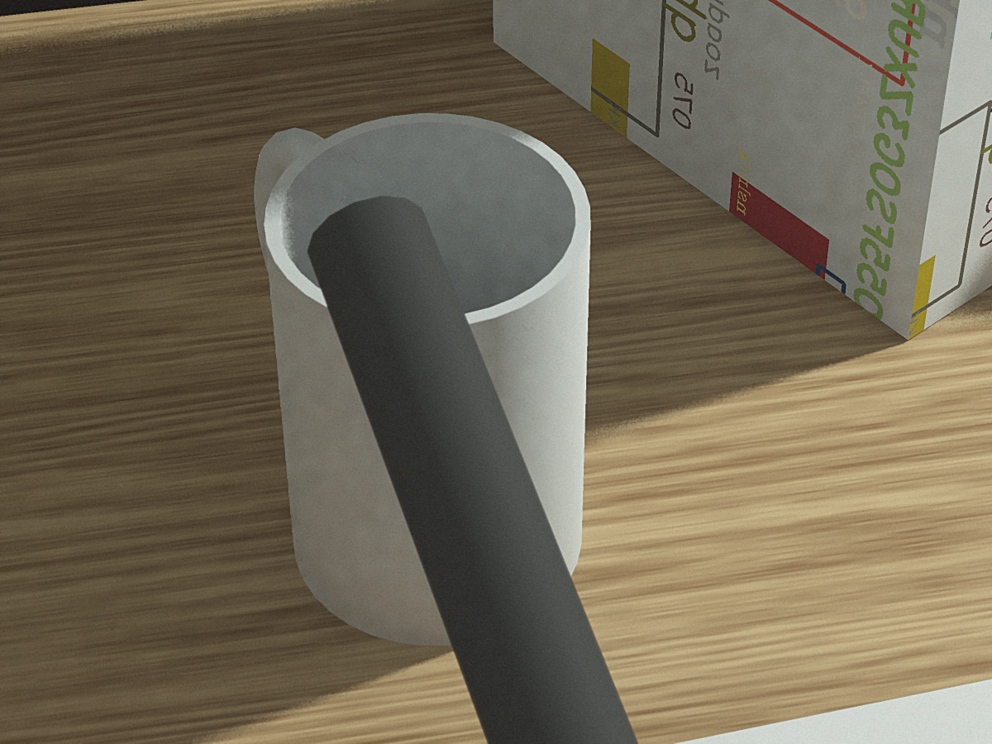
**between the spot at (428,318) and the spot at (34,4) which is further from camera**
spot at (34,4)

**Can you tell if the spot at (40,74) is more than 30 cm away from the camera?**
Yes

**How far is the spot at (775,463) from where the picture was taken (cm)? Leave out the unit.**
59.2

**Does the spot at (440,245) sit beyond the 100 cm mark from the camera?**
No

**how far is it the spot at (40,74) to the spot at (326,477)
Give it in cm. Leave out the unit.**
22.0

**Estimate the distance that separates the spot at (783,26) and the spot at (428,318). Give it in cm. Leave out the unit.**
21.2

